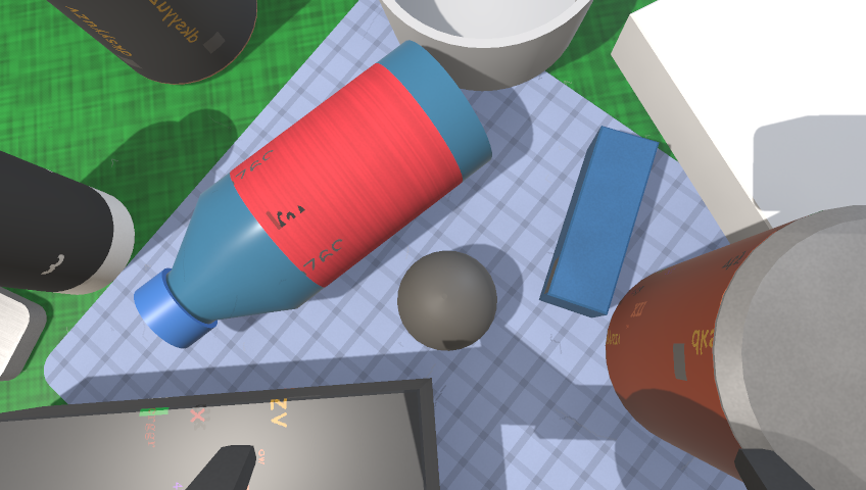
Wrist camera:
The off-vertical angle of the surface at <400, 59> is 59 deg.
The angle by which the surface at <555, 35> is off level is 86 deg.
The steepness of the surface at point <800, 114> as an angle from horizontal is 0 deg.
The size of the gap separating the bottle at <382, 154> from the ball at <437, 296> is 14 mm.
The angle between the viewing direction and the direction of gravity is 11 deg.
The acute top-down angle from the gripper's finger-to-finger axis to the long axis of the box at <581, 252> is 71 deg.
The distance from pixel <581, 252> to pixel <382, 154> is 84 mm.
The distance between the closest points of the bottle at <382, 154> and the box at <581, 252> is 37 mm.
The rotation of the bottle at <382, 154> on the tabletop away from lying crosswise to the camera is 38 deg.
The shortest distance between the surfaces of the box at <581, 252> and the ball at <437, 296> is 19 mm.
